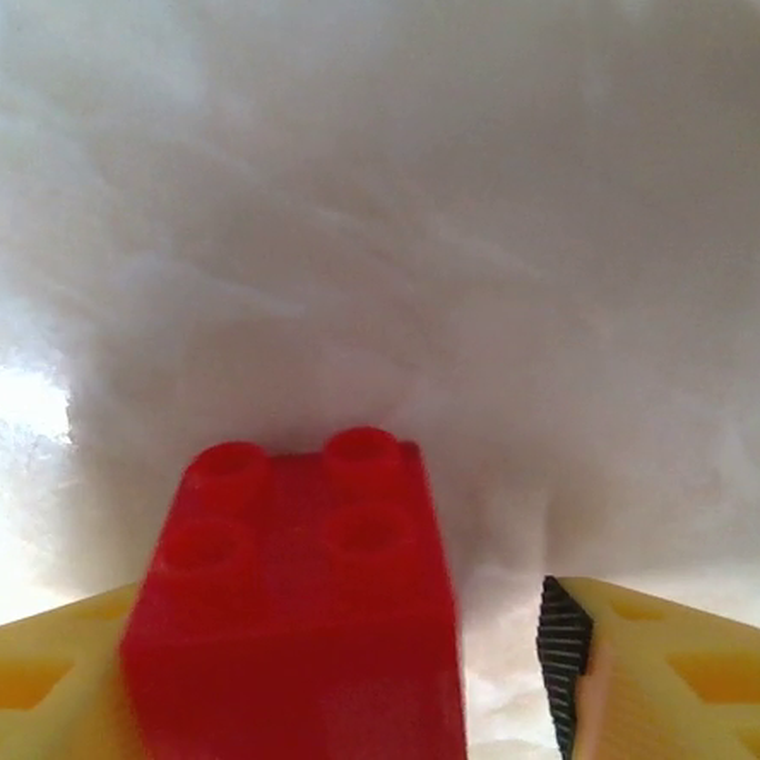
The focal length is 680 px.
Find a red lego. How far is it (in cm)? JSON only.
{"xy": [291, 635], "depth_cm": 6.1}
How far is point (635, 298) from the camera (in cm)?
8.4
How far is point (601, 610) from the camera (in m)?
0.08
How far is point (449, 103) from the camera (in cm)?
7.4
